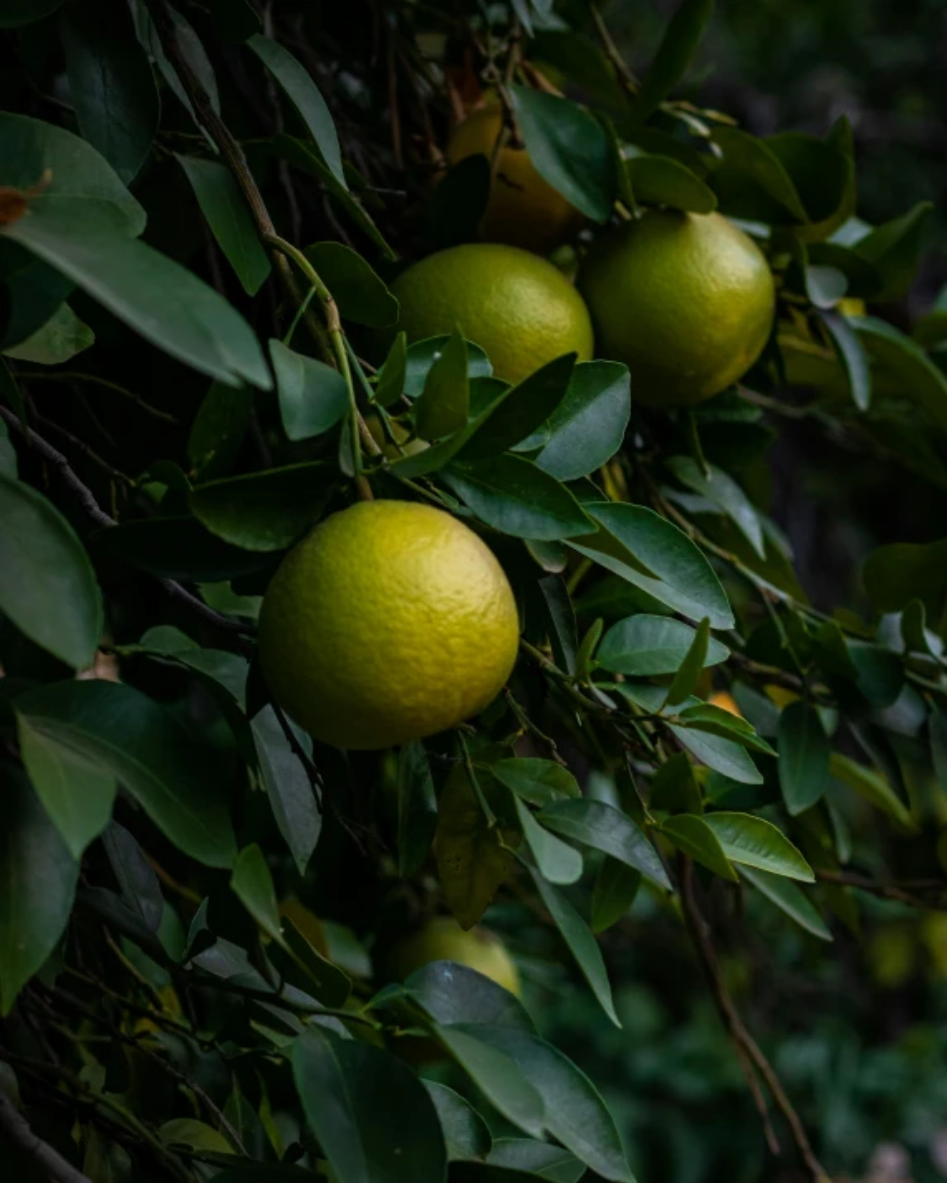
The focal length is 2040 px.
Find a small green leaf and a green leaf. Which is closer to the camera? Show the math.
Small green leaf: pixel (576, 943), depth ~ 64.7 cm
Green leaf: pixel (148, 292), depth ~ 53.7 cm
Compare the depths: 53.7 < 64.7
Closer to the camera: green leaf
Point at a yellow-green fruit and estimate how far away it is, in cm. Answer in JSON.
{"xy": [386, 627], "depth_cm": 61.4}
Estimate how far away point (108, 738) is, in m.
0.61
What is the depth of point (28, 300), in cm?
58.8
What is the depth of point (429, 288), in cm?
80.5
